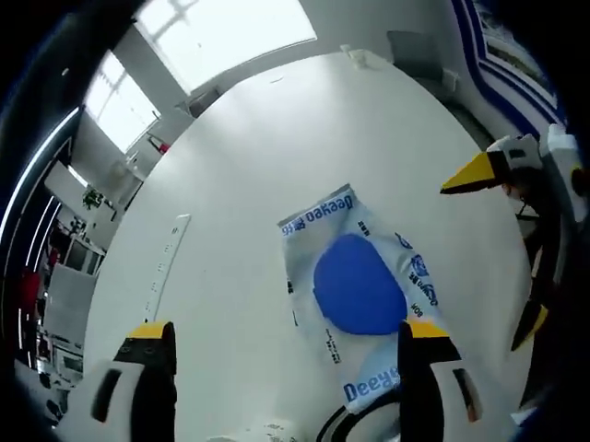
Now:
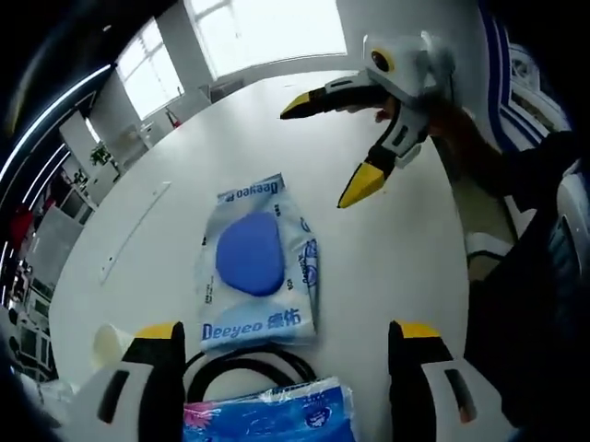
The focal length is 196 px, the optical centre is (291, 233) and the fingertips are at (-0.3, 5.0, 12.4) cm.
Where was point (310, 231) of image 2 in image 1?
[410, 247]
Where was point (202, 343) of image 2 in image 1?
[351, 405]
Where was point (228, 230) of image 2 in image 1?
[319, 267]
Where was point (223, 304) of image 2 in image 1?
[357, 357]
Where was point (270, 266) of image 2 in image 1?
[391, 297]
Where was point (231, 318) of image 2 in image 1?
[372, 367]
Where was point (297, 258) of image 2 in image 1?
[409, 280]
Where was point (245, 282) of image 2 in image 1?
[373, 324]
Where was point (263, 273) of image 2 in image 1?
[387, 308]
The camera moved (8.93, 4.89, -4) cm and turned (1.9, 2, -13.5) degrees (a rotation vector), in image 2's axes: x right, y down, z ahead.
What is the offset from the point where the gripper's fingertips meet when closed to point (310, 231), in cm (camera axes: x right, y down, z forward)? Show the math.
In image 1: (410, 247)
Lens distortion: too large to triangulate
Estimated depth ≈ 22.0 cm
Right of the camera = (x − centre x) × depth / focal length = (310 − 291) × 22.0 / 196 = 2.1 cm
Down from the camera = (y − centre y) × depth / focal length = (231 − 233) × 22.0 / 196 = -0.2 cm
Offset = (right, down, depth) − fingertips = (2.1, -0.2, 22.0) − (-0.3, 5.0, 12.4) = (2.4, -5.2, 9.6) cm
Is that point where the fingertips would close? no
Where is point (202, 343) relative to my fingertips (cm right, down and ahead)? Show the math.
In image 1: (351, 405)
Lens distortion: too large to triangulate
Estimated depth ≈ 14.8 cm
Right of the camera ≈ -8.3 cm
Down from the camera ≈ 10.2 cm
Offset = (right, down, depth) − fingertips = (-8.3, 10.2, 14.8) − (-0.3, 5.0, 12.4) = (-8.0, 5.2, 2.4) cm
Is that point where the fingertips would close? no
